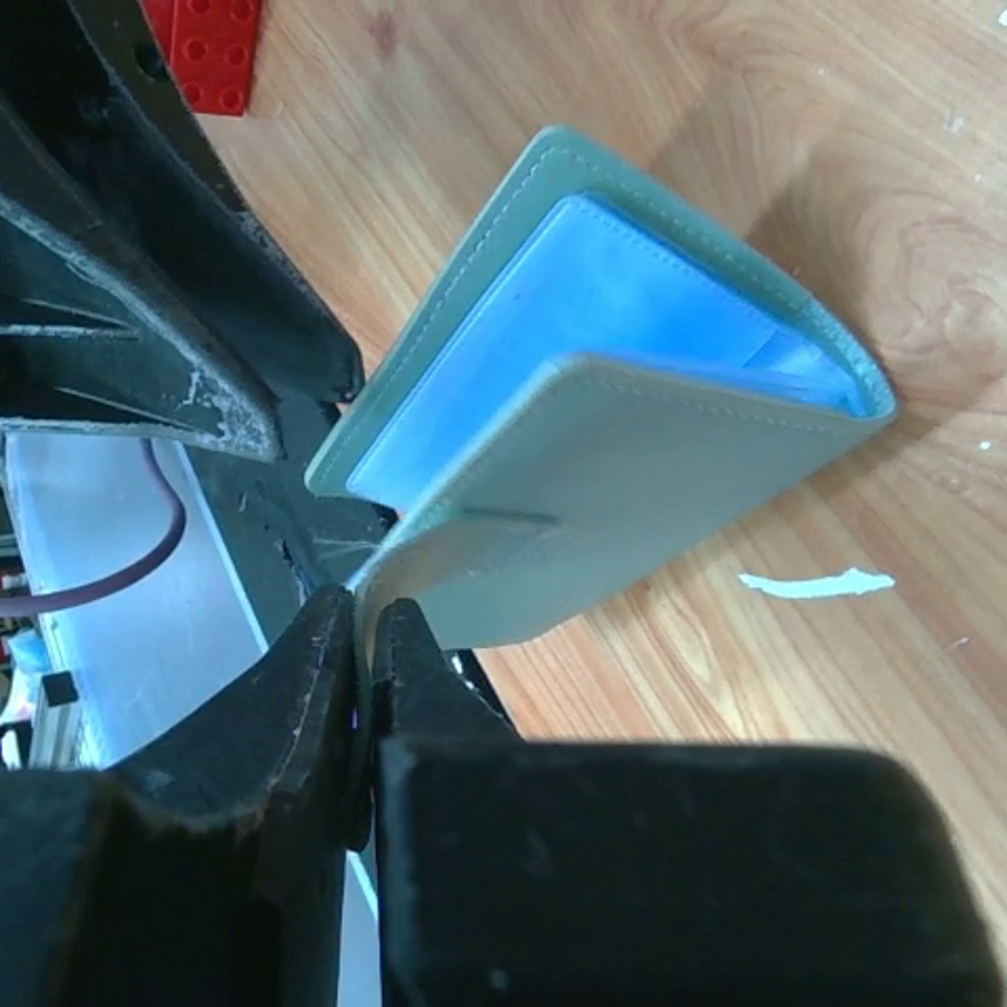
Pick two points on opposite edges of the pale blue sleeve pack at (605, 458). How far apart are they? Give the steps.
Actual size ~ 7.4 cm
Edge pixels: (409, 322), (712, 532)
Size in the image = sqrt((712 - 409)**2 + (532 - 322)**2) = 369 px
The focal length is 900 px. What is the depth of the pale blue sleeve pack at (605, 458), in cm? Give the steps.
Distance = focal length * actual size / size in the image = 900 * 7.4 / 369 = 18.0 cm
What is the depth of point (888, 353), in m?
0.16
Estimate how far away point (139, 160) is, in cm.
18.6
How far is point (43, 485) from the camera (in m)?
0.77
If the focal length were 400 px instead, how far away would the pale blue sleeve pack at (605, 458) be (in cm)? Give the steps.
Distance = focal length * actual size / size in the image = 400 * 7.4 / 369 = 8.0 cm
